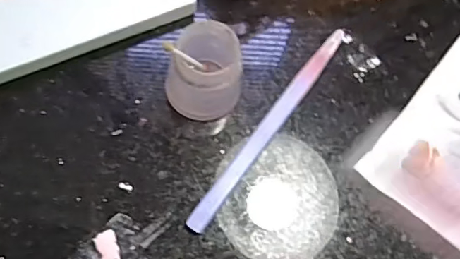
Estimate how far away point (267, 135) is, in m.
0.256
